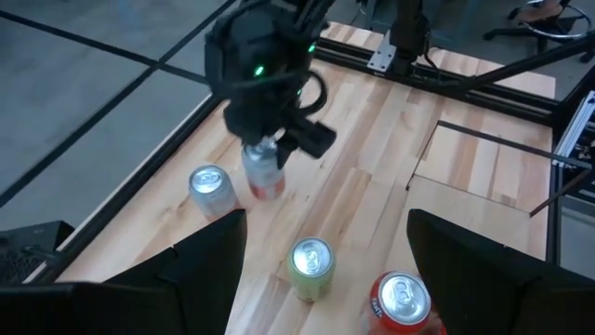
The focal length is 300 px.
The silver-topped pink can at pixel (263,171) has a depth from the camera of 46.7 cm.
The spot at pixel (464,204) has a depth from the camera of 52.4 cm.
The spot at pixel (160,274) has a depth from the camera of 6.1 cm.
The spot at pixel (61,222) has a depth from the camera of 83.3 cm.
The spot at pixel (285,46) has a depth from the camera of 30.2 cm.
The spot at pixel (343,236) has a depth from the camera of 54.0 cm.
